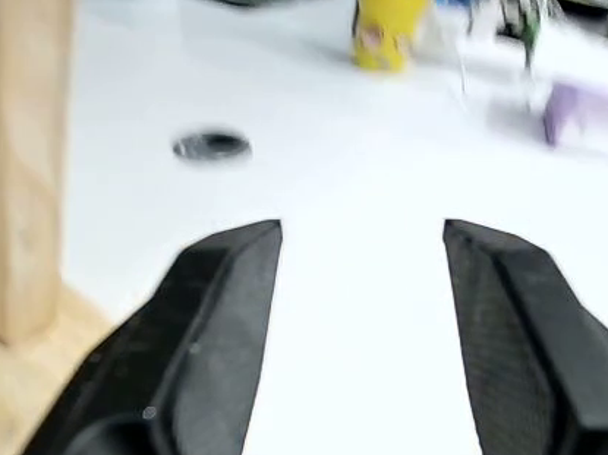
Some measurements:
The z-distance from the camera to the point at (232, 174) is 33.1 cm.
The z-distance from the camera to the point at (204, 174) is 32.7 cm.
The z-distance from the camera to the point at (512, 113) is 48.7 cm.
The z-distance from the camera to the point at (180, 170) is 32.8 cm.
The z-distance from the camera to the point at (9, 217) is 15.3 cm.
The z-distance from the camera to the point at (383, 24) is 49.2 cm.
